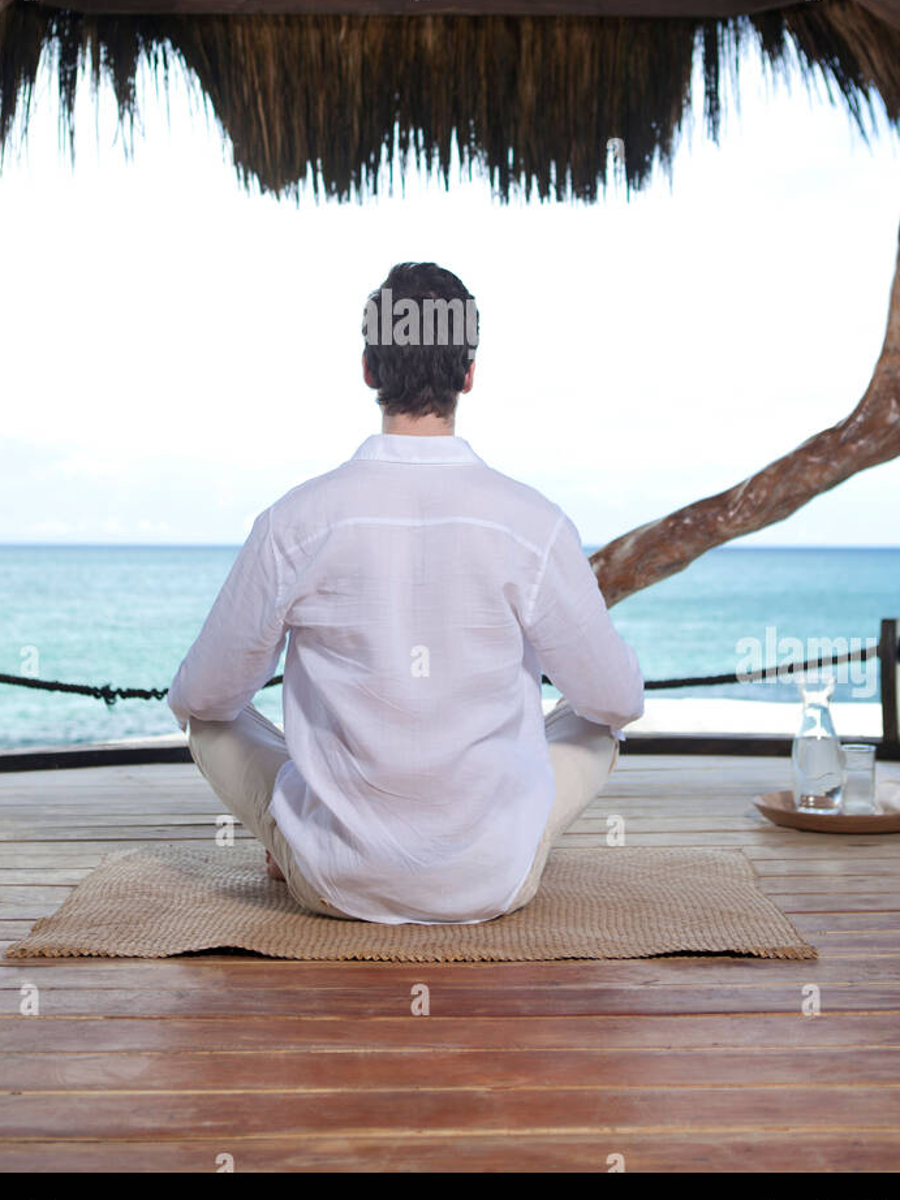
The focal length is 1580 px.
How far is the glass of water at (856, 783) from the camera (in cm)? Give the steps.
Endpoints: (858, 743), (858, 815)
Real span ≈ 13.7 cm
Span in pixels = 815 − 743 = 72 px
Distance from the camera = focal length × real span / span in pixels = 1580 × 13.7 / 72 = 300.6 cm
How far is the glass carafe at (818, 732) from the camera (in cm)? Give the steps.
Endpoints: (814, 668), (819, 812)
Real span ≈ 27.5 cm
Span in pixels = √((819 − 814)² + (812 − 668)²) = 144 px
Distance from the camera = focal length × real span / span in pixels = 1580 × 27.5 / 144 = 301.7 cm
